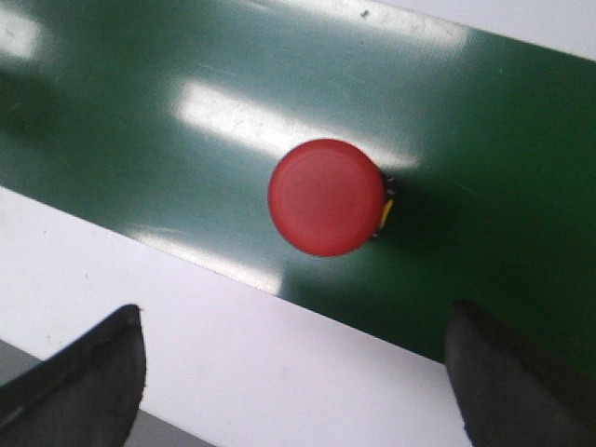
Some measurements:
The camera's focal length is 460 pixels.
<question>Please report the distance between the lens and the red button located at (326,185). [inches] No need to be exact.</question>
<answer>Roughly 5 inches from the viewpoint.</answer>
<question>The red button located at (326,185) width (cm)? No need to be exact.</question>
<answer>About 3 centimeters.</answer>
